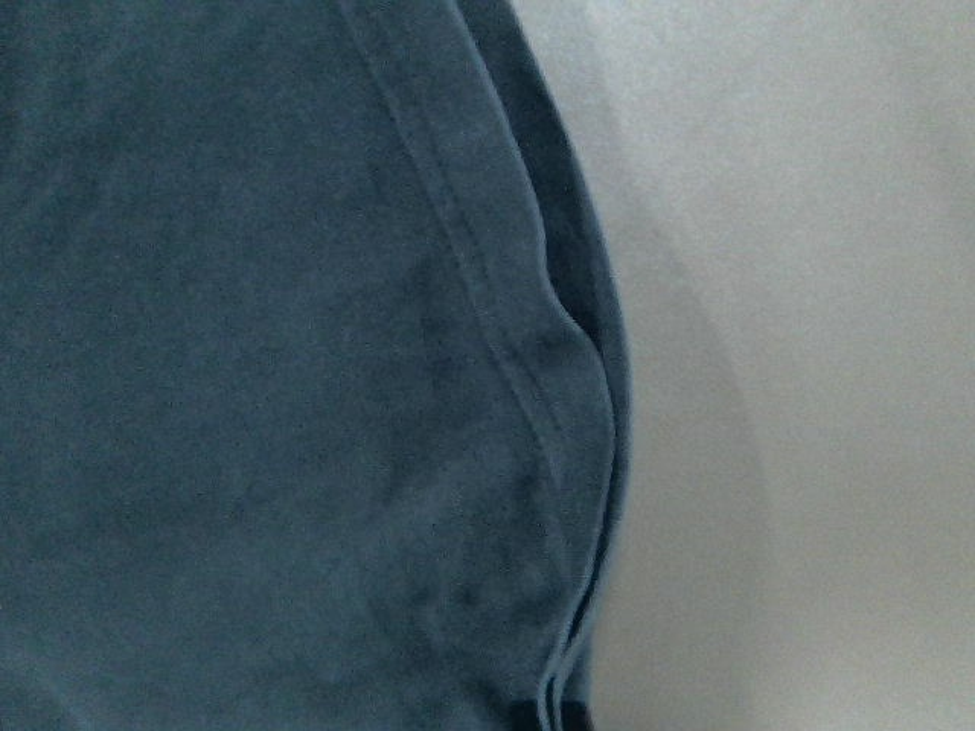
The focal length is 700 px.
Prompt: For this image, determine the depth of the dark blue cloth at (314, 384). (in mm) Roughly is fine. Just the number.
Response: 153

